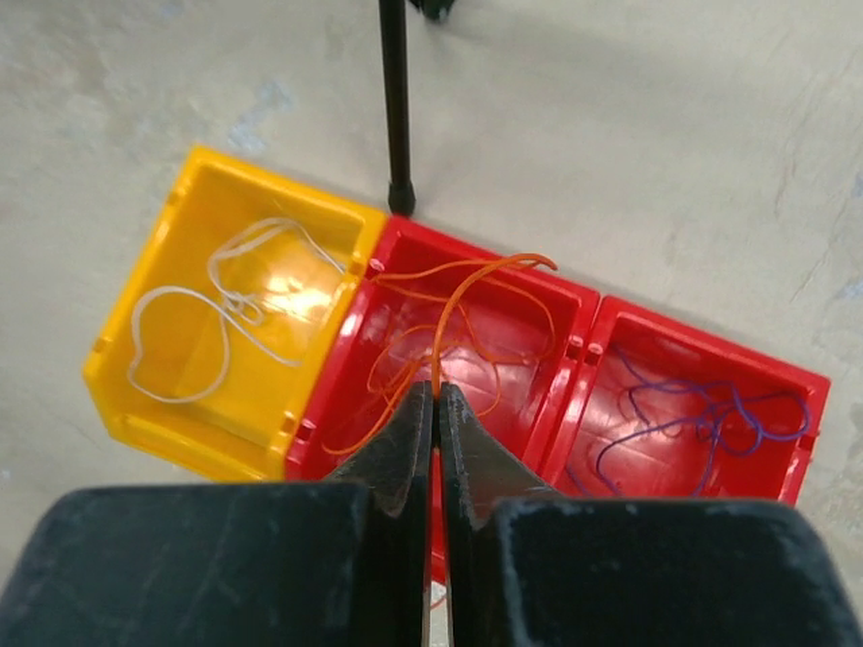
For a person standing where the camera is and facing the same way, which hand, left or right, is farther from the yellow plastic bin located at x=289, y=283?

right

If we cropped this photo down to only its right half, would the yellow plastic bin located at x=289, y=283 still be in it?

no

